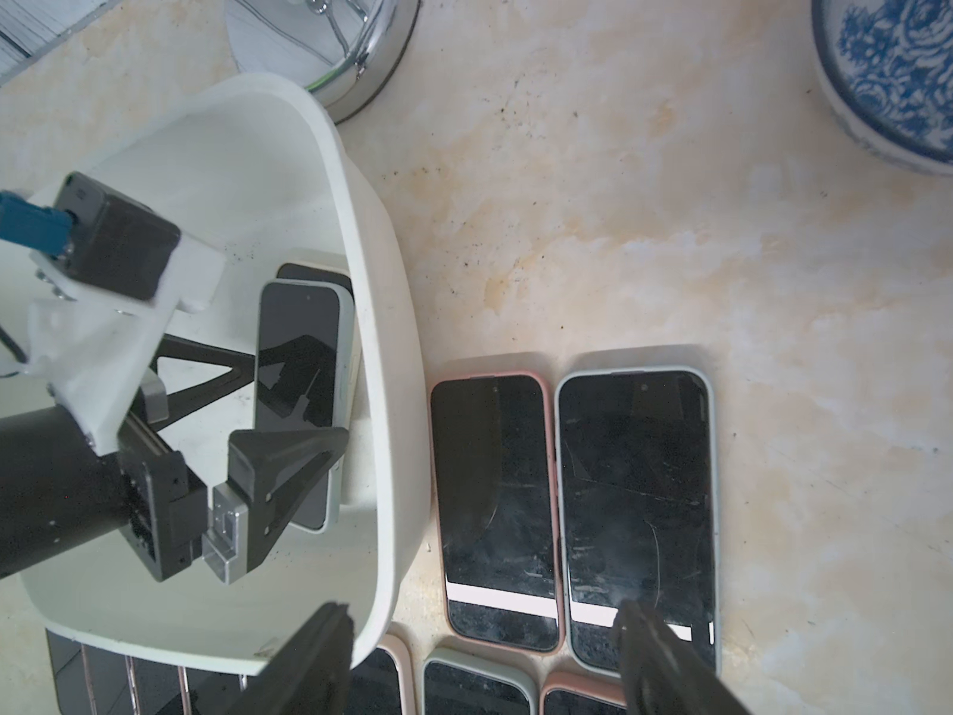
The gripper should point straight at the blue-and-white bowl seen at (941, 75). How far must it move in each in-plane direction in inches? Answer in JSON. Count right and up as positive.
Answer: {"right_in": 6.7, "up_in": 4.5}
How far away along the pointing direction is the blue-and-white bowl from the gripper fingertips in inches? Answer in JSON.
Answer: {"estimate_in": 4.8}
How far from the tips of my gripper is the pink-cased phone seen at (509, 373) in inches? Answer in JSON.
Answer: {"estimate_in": 5.3}
